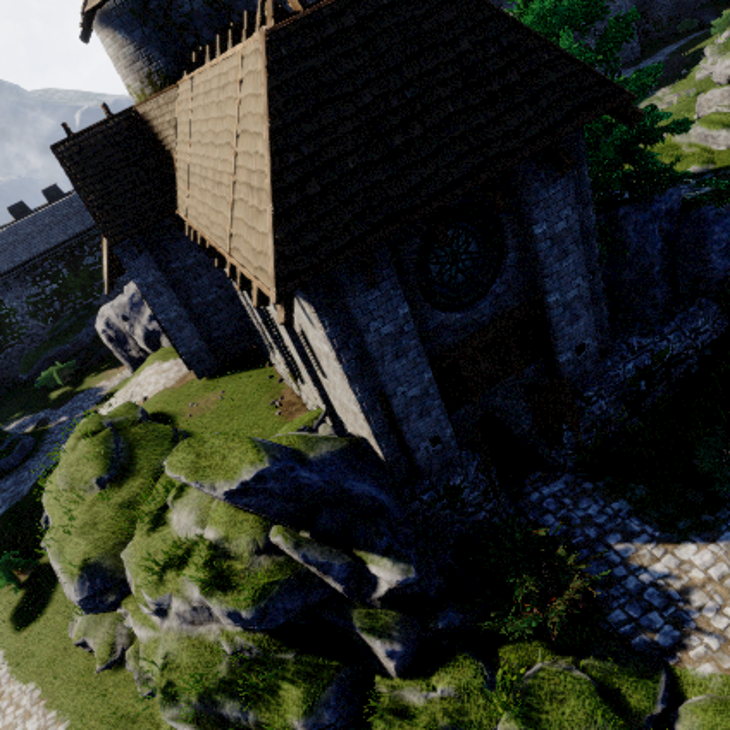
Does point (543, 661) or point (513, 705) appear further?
point (543, 661)

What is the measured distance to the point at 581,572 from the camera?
33.8ft

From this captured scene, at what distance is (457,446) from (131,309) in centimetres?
2097

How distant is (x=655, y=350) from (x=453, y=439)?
5.37 meters

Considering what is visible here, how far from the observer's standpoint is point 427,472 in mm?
11689

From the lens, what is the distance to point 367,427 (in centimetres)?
1101

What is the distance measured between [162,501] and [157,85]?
537 inches

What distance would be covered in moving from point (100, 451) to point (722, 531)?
1638 centimetres

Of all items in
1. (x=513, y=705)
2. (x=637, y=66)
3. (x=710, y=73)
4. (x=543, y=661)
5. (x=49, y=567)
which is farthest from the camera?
(x=637, y=66)

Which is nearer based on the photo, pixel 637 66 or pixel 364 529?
pixel 364 529

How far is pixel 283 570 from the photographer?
423 inches

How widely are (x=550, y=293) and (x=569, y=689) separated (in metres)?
7.30

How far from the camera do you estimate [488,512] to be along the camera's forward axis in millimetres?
12322

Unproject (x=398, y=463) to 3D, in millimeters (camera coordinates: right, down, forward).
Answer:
(692, 2120, 11526)

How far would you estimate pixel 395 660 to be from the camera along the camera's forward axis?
10.0 metres

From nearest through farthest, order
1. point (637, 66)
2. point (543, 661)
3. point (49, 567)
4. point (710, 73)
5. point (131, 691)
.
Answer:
point (543, 661) → point (131, 691) → point (49, 567) → point (710, 73) → point (637, 66)

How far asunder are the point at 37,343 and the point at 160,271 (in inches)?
1265

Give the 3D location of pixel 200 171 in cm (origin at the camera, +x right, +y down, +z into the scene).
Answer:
(-428, -496, 1451)

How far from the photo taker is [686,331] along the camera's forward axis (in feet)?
43.4

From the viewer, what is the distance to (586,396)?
12.7 m

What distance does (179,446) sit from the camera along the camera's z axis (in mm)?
11286

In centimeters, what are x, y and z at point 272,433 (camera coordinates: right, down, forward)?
(-281, 211, 1649)

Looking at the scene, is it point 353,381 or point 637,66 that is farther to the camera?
point 637,66
